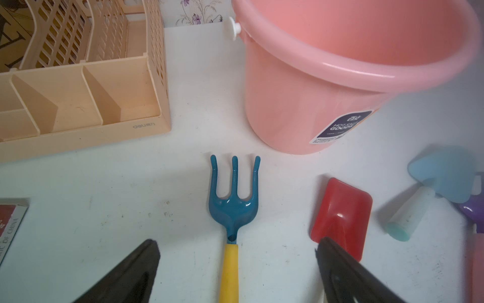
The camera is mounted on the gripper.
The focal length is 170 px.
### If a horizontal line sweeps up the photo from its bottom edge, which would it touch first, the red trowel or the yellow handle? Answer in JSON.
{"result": "the yellow handle"}

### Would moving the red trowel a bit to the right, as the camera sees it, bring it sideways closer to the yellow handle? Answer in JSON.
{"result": "no"}

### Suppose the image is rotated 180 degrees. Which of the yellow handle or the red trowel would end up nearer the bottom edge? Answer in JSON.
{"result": "the red trowel"}

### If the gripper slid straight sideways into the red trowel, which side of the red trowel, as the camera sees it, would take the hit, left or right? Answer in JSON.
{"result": "left"}

